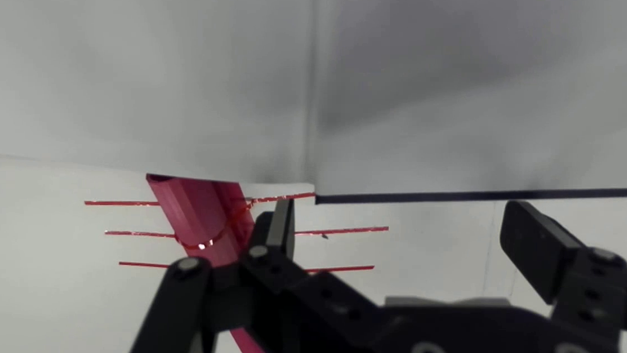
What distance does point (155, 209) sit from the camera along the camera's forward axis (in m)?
0.231

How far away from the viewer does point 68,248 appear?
26.1cm

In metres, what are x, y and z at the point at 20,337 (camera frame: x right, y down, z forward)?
(-0.254, 0.139, 0.342)

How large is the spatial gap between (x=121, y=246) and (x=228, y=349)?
128 millimetres

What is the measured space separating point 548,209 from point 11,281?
36.6cm

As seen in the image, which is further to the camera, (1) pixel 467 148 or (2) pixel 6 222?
(2) pixel 6 222

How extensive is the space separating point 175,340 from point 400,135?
9.6 centimetres

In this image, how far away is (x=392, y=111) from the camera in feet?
0.440

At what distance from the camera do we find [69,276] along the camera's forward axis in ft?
0.921

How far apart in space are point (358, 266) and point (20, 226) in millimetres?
219

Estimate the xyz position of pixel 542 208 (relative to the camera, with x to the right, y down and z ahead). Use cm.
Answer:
(12.1, 1.7, 20.0)

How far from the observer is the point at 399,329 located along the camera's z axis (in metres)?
0.077

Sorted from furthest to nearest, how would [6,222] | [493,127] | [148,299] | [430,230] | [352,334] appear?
[148,299]
[6,222]
[430,230]
[493,127]
[352,334]

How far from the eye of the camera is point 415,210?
0.210 meters

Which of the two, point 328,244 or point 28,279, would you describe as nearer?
point 328,244

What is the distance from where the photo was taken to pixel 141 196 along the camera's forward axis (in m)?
0.226

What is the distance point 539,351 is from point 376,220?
148 mm

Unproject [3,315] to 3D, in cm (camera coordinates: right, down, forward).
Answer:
(-25.4, 11.4, 32.2)

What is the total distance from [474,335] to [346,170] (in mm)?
78

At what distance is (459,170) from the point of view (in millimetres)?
144

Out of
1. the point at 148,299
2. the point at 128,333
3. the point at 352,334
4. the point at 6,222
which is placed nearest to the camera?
the point at 352,334

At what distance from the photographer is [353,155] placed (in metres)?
0.142

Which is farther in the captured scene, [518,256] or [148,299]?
[148,299]
